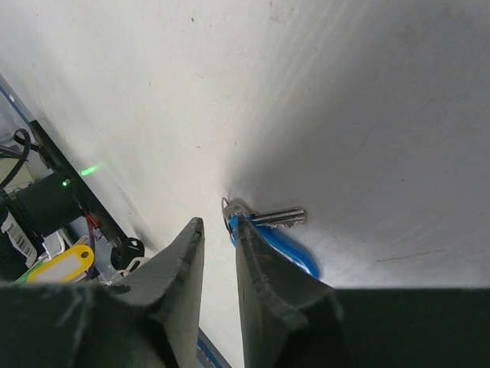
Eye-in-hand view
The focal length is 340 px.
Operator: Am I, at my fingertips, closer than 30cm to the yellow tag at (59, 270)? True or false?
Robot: True.
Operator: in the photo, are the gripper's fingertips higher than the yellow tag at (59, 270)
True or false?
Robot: True.
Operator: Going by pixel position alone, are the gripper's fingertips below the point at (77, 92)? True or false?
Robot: True.
